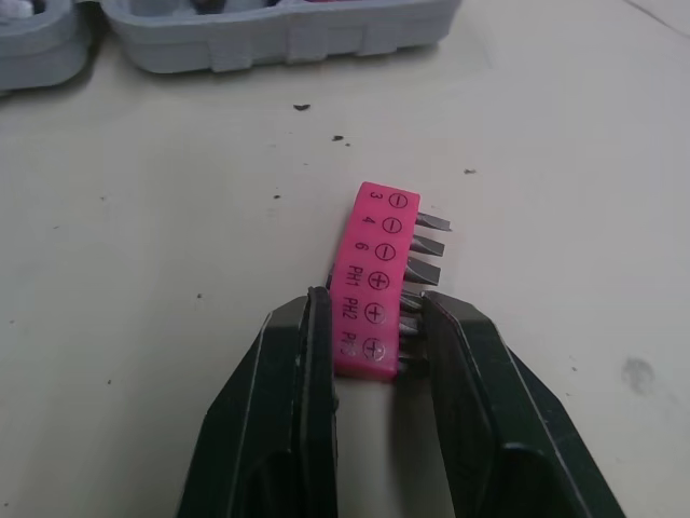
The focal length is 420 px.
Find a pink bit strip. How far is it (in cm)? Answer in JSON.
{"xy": [374, 245], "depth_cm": 10.2}
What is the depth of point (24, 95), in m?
0.13
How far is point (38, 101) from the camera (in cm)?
13.2
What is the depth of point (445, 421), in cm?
7.7
